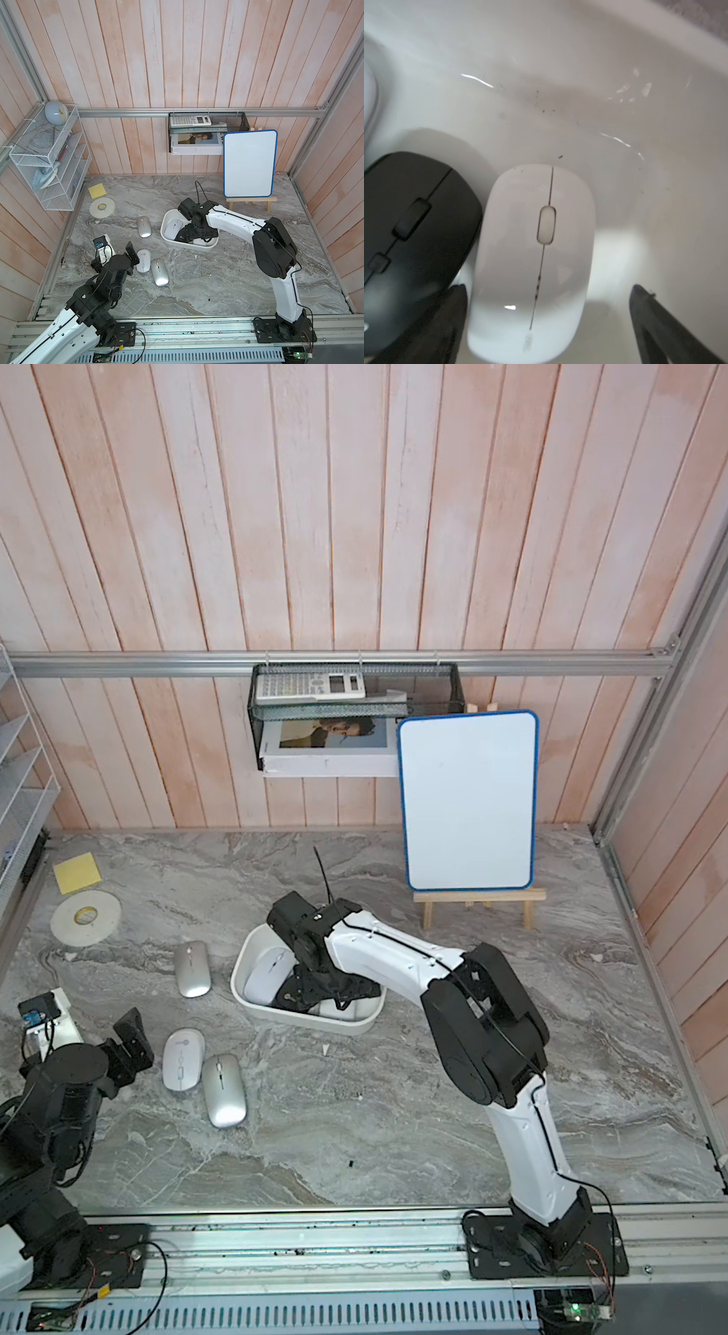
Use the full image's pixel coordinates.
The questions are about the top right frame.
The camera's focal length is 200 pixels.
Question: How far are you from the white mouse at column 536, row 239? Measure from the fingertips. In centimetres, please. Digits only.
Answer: 2.7

